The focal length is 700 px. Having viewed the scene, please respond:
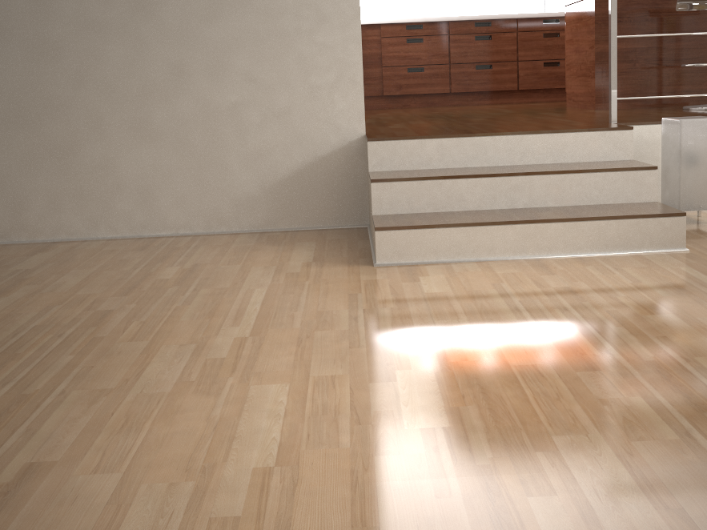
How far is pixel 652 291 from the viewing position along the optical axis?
226 cm

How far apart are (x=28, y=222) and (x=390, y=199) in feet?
5.89

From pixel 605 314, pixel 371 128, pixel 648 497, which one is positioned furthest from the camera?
pixel 371 128

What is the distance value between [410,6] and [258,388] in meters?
5.65

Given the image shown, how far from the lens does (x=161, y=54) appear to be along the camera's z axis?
10.6 feet

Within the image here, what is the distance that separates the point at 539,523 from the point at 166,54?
2741mm

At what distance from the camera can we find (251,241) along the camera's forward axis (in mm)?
3237

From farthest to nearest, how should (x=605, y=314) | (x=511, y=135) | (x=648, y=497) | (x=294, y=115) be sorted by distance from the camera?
1. (x=294, y=115)
2. (x=511, y=135)
3. (x=605, y=314)
4. (x=648, y=497)

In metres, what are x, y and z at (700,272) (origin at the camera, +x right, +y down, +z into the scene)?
(1.20, 0.02, 2.43)

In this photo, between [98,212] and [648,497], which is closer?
[648,497]

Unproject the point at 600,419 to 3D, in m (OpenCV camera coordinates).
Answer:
(0.50, 0.31, 1.48)

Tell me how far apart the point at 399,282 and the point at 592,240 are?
805mm

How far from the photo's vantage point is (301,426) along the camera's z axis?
1.52m

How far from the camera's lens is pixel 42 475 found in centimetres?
138

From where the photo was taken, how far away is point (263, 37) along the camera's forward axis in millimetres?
3201

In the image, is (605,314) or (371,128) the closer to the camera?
(605,314)

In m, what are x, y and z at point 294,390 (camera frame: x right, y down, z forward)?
(-0.14, 0.28, 1.68)

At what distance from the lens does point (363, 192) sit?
134 inches

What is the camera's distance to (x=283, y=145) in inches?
131

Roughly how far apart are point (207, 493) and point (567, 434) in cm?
69

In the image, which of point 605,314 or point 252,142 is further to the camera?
point 252,142

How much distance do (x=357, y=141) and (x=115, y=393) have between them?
1.93 meters

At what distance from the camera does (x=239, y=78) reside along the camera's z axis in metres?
3.25
